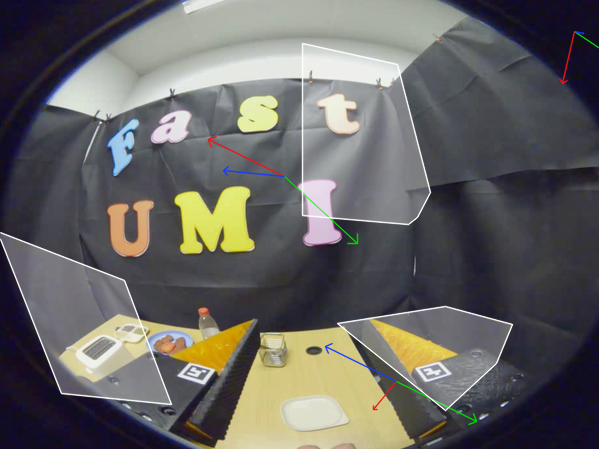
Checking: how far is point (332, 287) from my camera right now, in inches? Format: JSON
{"answer_in": 35.5}
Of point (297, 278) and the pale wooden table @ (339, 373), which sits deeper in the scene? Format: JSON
{"answer": "point (297, 278)"}
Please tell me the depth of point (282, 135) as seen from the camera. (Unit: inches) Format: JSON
{"answer_in": 34.7}
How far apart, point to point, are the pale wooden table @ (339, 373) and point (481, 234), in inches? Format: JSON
{"answer_in": 26.2}
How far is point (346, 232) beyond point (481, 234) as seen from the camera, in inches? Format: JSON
{"answer_in": 16.3}
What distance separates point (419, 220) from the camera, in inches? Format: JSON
{"answer_in": 31.5}
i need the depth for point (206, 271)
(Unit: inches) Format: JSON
{"answer_in": 33.7}
